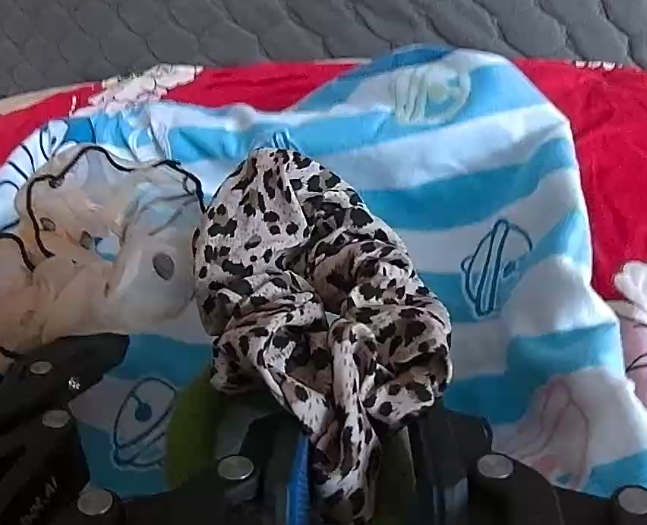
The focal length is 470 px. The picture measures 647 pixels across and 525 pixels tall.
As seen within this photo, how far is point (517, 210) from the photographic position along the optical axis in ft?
0.541

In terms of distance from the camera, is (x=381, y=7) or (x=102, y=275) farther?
(x=381, y=7)

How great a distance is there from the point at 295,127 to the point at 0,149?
313mm

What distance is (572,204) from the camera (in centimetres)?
13.3

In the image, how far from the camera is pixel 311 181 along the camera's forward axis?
139mm

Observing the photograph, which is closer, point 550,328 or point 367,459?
point 367,459

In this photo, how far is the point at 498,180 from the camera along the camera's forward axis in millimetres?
179

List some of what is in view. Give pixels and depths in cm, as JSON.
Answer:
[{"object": "leopard scrunchie", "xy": [310, 289], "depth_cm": 12.5}]

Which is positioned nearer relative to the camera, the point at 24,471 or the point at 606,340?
the point at 24,471

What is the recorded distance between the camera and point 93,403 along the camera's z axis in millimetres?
166

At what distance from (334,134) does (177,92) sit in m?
0.224

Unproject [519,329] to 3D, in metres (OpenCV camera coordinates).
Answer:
(0.054, 0.019, 0.121)

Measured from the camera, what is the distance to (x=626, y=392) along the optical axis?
80mm

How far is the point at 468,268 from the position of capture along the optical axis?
0.579 feet

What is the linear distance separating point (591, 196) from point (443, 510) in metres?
0.185

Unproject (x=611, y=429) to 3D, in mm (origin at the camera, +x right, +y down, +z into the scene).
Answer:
(58, 35, 78)

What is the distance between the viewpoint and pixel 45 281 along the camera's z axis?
13.1cm

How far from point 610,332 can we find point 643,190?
0.138 meters
